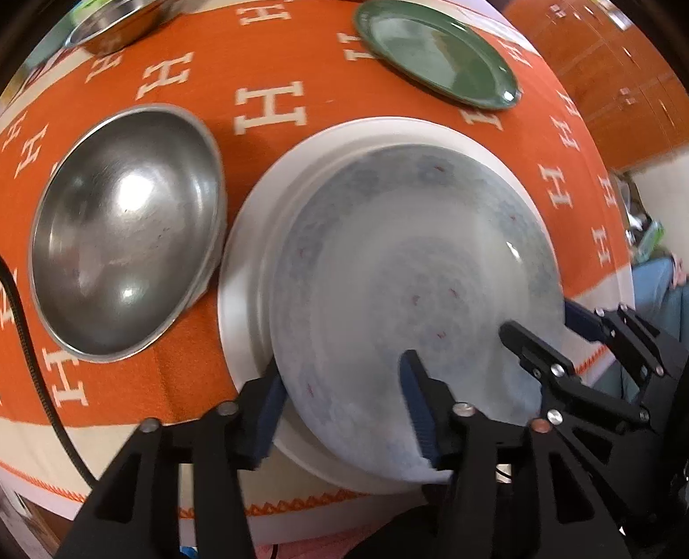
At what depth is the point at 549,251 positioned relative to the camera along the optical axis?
14.8 centimetres

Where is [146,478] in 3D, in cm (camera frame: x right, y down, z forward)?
(-5.2, 5.2, 4.3)

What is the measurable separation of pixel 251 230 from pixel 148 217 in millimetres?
58

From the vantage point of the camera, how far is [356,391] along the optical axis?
0.411 feet

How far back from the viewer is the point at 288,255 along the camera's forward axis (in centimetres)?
11.6

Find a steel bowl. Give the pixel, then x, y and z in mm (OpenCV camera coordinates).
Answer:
[125, 232], at (-112, -26, 106)

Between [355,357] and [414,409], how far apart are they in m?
0.043

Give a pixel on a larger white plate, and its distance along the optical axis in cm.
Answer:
[241, 263], 12.1 cm

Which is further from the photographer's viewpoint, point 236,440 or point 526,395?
point 526,395

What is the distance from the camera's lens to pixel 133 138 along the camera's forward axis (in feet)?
0.293

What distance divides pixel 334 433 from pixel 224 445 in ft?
0.199

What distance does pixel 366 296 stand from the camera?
0.134 metres

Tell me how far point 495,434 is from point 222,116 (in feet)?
0.713

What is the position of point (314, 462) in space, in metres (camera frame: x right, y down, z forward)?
(-0.015, 0.093, 0.115)

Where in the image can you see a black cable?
(28, 343)

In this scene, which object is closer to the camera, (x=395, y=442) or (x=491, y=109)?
(x=395, y=442)

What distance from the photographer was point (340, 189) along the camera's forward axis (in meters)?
0.125

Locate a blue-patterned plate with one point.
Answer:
(410, 272)

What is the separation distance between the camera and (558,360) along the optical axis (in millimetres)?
101

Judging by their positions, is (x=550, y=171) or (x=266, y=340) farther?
(x=550, y=171)

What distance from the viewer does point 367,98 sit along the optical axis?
6.56 inches
